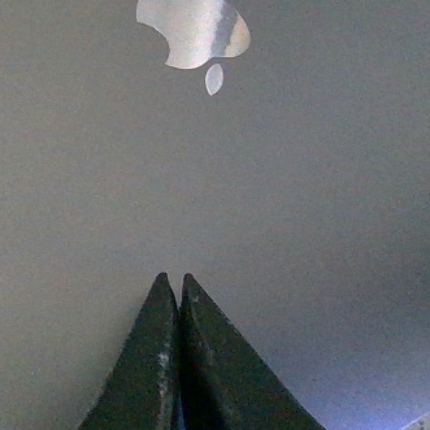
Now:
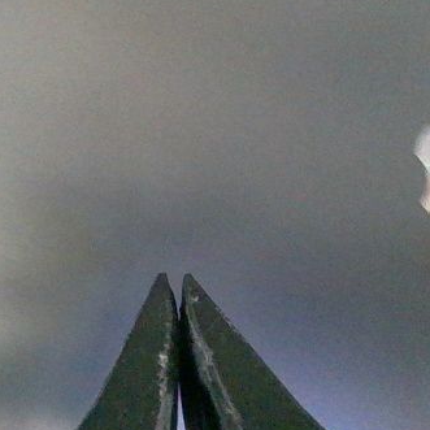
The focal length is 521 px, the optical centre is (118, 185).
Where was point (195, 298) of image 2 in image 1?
on the gripper
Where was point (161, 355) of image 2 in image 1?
on the gripper
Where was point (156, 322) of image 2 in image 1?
on the gripper
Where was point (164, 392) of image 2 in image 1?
on the gripper
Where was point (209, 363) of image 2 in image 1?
on the gripper
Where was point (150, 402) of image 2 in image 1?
on the gripper
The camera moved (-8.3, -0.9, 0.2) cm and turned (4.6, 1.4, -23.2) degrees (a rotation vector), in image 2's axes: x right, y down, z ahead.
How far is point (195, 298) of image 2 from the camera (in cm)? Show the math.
In image 1: it moves with the camera, so can't triangulate
Depth by eye ~ 8.6 cm
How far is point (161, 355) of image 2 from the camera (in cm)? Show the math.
In image 1: it moves with the camera, so can't triangulate
Depth by eye ~ 7.3 cm
